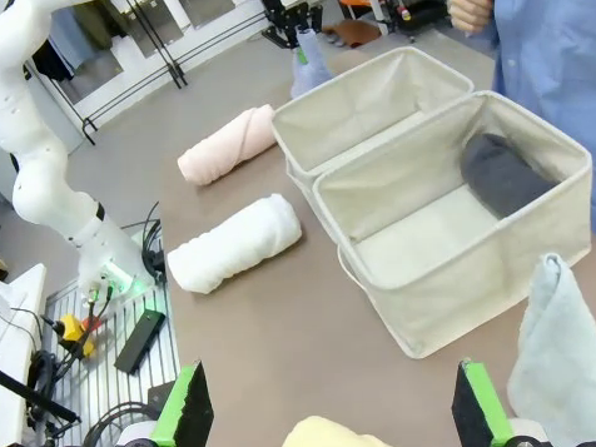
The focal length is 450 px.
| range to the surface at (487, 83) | 2.3 m |
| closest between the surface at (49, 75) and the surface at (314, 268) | the surface at (314, 268) |
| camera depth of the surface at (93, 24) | 3.7 m |
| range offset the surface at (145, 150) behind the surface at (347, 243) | 3.0 m |
